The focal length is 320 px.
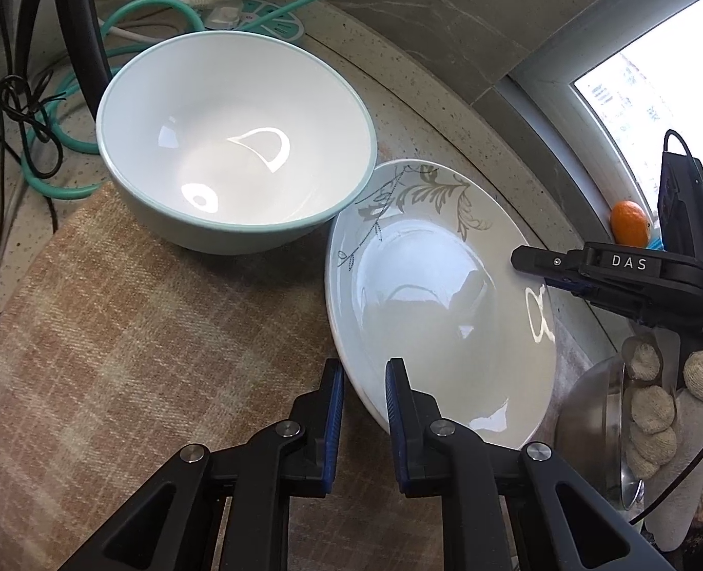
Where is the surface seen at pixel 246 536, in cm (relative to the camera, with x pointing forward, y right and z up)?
(4.2, -2.0, -4.6)

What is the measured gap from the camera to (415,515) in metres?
0.136

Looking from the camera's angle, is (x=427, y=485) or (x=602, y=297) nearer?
(x=427, y=485)

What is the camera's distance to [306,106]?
0.127 metres

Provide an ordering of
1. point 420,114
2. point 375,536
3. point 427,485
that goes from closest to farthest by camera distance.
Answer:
1. point 427,485
2. point 375,536
3. point 420,114

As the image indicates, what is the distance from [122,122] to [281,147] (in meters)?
0.074

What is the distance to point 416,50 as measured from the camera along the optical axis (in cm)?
26.4

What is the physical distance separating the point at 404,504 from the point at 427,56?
1.270ft

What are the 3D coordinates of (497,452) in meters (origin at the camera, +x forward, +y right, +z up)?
(0.070, 0.039, -0.045)

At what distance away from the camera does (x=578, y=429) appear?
0.175 m

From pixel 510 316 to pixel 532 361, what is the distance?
0.121ft

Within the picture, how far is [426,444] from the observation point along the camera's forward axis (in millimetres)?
74

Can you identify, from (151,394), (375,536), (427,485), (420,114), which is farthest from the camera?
(420,114)

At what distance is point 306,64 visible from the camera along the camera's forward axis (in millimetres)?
122

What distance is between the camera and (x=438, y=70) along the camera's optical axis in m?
0.273

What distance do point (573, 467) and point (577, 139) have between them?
41.9 cm

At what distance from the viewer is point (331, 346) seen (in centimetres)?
14.7

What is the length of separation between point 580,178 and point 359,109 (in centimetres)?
35.3

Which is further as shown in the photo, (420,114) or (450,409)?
(420,114)

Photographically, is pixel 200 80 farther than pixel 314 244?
No

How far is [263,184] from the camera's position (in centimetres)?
13.1

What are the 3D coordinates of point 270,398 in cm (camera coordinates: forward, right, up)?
(12.7, -3.5, -4.8)

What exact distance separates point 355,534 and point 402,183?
19.5cm
